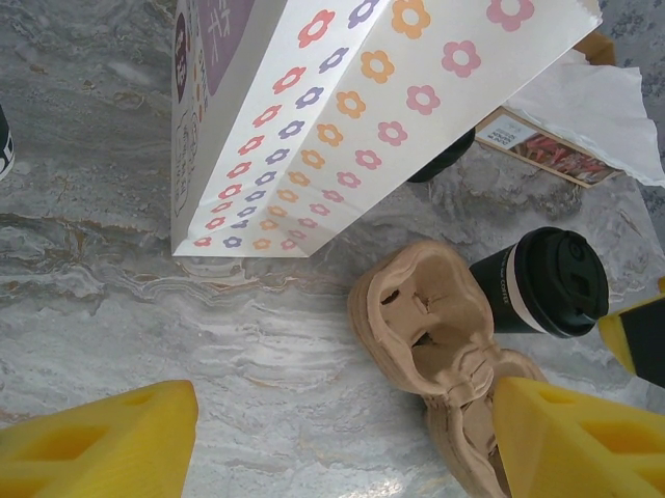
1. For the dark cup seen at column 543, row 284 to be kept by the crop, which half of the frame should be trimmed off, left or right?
Left
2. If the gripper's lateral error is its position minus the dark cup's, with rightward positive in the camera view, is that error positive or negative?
Negative
